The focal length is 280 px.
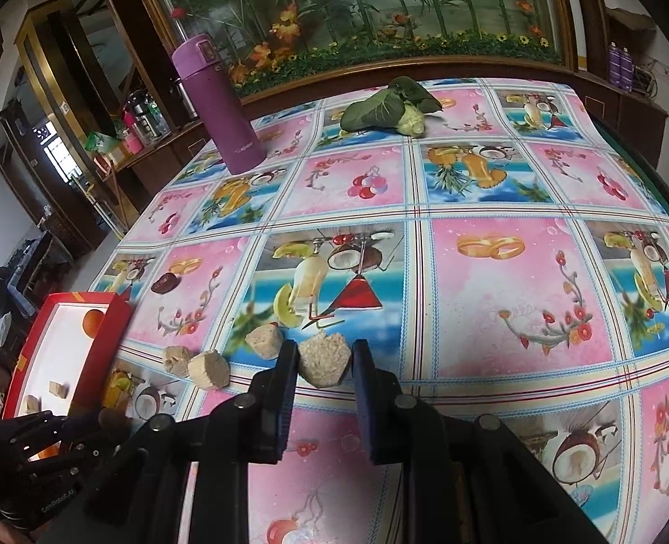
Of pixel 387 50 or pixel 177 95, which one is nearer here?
pixel 387 50

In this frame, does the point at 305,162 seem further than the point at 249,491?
Yes

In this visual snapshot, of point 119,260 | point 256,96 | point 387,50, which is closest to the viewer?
point 119,260

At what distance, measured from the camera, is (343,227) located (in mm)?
239

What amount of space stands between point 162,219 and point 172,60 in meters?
0.250

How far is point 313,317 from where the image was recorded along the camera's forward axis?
187mm

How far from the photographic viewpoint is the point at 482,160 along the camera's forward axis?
0.843ft

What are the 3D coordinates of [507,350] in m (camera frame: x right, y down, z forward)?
(0.100, 0.044, 0.134)

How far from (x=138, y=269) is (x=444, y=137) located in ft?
1.442

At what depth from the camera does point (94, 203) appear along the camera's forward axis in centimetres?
161.5

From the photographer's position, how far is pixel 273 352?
0.169 meters

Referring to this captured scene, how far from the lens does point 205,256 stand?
0.897ft

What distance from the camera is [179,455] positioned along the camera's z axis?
59 millimetres

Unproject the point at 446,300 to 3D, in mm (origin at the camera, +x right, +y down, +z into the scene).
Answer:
(71, 18, 167)

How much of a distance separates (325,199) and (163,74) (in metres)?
1.623

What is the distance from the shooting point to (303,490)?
11.3 centimetres

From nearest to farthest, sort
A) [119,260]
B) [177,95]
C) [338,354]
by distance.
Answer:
[338,354]
[119,260]
[177,95]

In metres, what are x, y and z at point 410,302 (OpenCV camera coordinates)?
(0.049, 0.019, 0.174)

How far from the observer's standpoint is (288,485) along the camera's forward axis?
117 mm

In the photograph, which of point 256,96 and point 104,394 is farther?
point 256,96

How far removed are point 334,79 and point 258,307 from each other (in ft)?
3.782

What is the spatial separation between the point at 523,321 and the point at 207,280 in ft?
0.851

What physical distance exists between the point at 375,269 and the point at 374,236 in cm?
3.3
